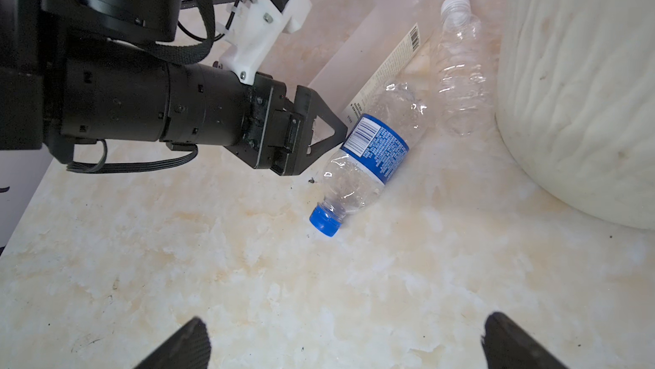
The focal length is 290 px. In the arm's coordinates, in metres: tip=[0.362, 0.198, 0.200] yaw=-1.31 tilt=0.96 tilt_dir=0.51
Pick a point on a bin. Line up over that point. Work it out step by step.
Bin: pixel (632, 79)
Spot straight below the gripper: (410, 320)
Gap right in the picture ≈ 0.119 m
Gap up in the picture ≈ 0.086 m
Picture right, in the arm's axes = (cos(yaw), sin(yaw)) = (cos(-1.31), sin(-1.31)) = (0.258, -0.966)
Picture up, in the arm's axes = (-sin(yaw), cos(yaw)) = (0.966, 0.258)
Move = gap right * picture right + gap up * picture up = 0.119 * (0.258, -0.966) + 0.086 * (0.966, 0.258) = (0.114, -0.093) m
Target = tip + move = (0.362, 0.198) + (0.114, -0.093) = (0.476, 0.105) m
Length of the move = sqrt(0.114^2 + (-0.093)^2) = 0.147 m
Already lined up (within 0.02 m)? 0.147 >= 0.02, so no
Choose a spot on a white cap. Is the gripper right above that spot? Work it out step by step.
White cap: pixel (456, 4)
Spot straight below the gripper: (410, 320)
Gap right in the picture ≈ 0.090 m
Gap up in the picture ≈ 0.319 m
Picture right, in the arm's axes = (cos(yaw), sin(yaw)) = (cos(-1.31), sin(-1.31)) = (0.258, -0.966)
Picture up, in the arm's axes = (-sin(yaw), cos(yaw)) = (0.966, 0.258)
Move = gap right * picture right + gap up * picture up = 0.090 * (0.258, -0.966) + 0.319 * (0.966, 0.258) = (0.331, -0.005) m
Target = tip + move = (0.362, 0.198) + (0.331, -0.005) = (0.693, 0.193) m
Length of the move = sqrt(0.331^2 + (-0.005)^2) = 0.331 m
Lined up (within 0.02 m)? 0.331 >= 0.02, so no
